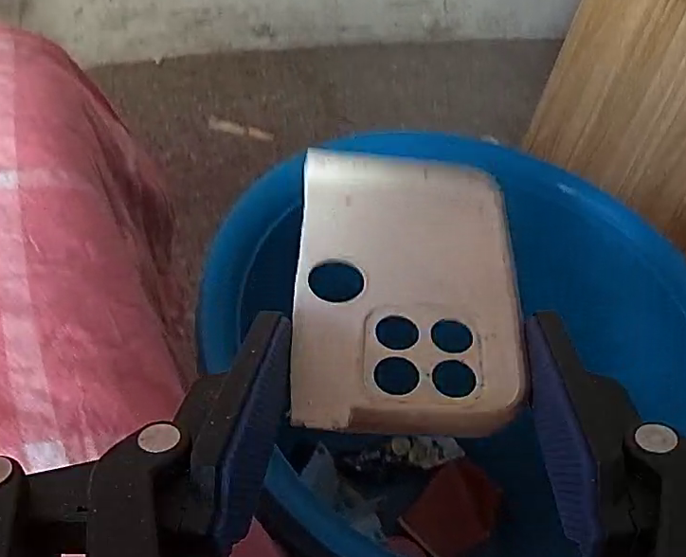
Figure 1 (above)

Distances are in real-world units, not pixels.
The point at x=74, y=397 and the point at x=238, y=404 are 6.9 cm apart.
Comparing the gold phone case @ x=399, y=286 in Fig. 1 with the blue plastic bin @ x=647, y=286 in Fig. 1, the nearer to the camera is the gold phone case.
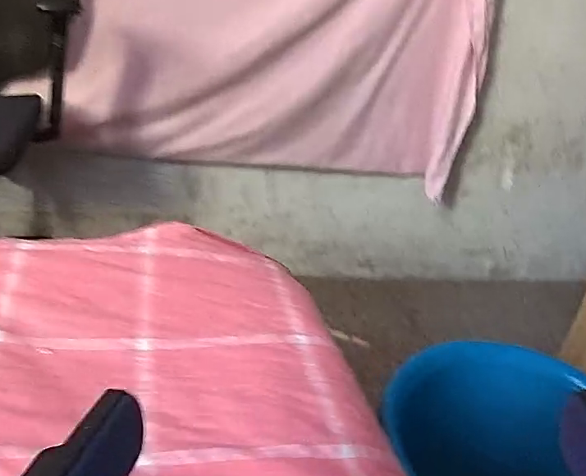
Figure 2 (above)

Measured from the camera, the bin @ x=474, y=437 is 47.3 cm away.
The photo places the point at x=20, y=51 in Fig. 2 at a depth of 91.9 cm.
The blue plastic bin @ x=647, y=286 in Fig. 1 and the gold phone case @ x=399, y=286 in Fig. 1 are 24.3 cm apart.
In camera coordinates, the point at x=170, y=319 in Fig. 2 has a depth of 34.0 cm.
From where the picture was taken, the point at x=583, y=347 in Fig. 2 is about 76.6 cm away.
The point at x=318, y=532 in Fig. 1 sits 17.0 cm from the camera.
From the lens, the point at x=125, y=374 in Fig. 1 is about 14.9 cm away.
